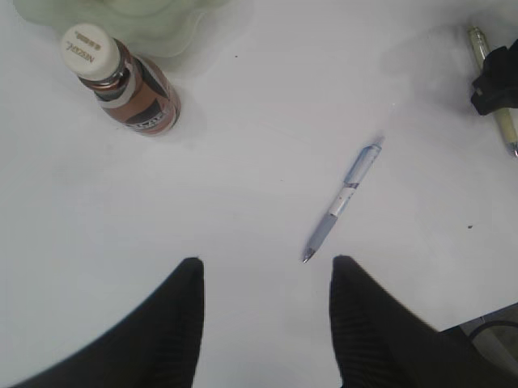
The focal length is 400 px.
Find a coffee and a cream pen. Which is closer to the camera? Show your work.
Coffee: at (136, 90), depth ≈ 29.5 cm
Cream pen: at (479, 45), depth ≈ 41.4 cm
Comparison: 29.5 < 41.4
Answer: coffee
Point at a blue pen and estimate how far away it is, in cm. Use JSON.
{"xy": [344, 200], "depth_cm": 39.6}
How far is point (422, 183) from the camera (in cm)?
40.7
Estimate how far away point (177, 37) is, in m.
0.388
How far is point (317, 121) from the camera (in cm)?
40.9
